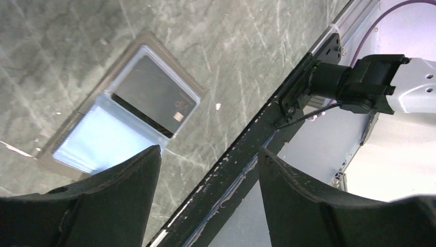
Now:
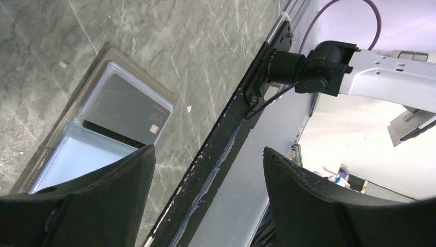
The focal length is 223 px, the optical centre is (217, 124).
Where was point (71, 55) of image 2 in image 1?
[111, 35]
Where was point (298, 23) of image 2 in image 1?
[350, 37]
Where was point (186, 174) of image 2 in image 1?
[208, 173]
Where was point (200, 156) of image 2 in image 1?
[226, 159]
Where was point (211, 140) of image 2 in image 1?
[239, 144]
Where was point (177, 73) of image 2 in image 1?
[209, 68]
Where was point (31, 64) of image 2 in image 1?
[78, 37]
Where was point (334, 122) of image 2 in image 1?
[394, 159]
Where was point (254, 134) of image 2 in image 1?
[289, 148]
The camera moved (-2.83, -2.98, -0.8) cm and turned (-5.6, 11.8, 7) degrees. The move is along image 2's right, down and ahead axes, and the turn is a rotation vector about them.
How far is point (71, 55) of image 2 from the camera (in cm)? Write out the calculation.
Same point in image 1: (111, 35)
Lens distortion: small
Corrected for the turn = (111, 35) rotated by (5.6, -11.8, -7) degrees = (26, 13)
Disparity in x = 26 - 71 = -45 px
Pixels from centre = 26 - 217 = -191 px
Depth = (focal length * move right - pixels from centre * move ahead) / disparity = (223 * (-2.83) - (-191) * (-0.8)) / (-45) = (-631.09 - 152.8) / (-45) = -783.89 / (-45) = 17.4 cm
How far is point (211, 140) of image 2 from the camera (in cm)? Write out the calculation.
Same point in image 1: (239, 144)
Lens distortion: small
Corrected for the turn = (239, 144) rotated by (5.6, -11.8, -7) degrees = (194, 122)
Disparity in y = 122 - 140 = -18 px
Pixels from centre = 122 - 124 = -2 px
Depth = (focal length * move down - pixels from centre * move ahead) / disparity = (223 * (-2.98) - (-2) * (-0.8)) / (-18) = (-664.54 - 1.6) / (-18) = -666.14 / (-18) = 37.0 cm
